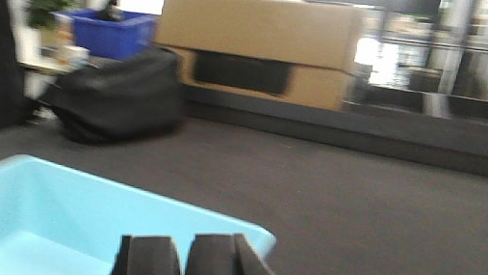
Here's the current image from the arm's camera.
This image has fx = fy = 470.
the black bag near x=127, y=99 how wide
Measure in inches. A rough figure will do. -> around 6 in
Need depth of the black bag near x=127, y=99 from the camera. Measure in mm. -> around 877 mm
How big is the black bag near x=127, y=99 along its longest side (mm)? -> around 246 mm
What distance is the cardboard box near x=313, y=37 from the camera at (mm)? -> around 1258 mm
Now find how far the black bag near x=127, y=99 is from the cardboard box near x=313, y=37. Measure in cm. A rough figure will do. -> around 62 cm
